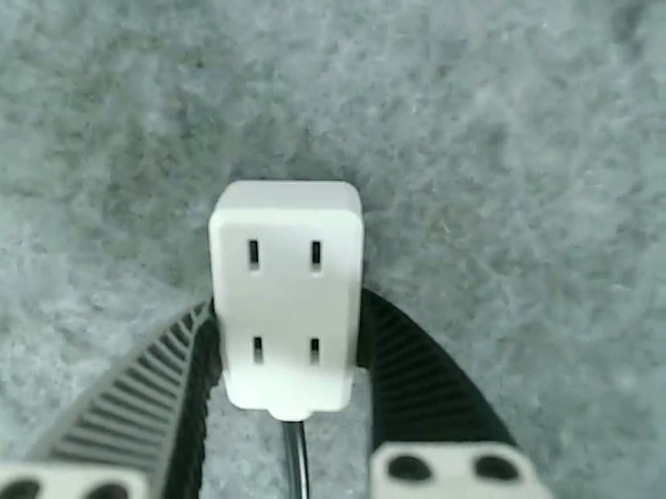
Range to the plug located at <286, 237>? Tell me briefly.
Close to 10.1 cm.
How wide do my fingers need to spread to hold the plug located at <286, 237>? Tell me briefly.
I'd estimate 3.0 cm.
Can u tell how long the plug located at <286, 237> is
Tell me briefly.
close to 5.4 cm
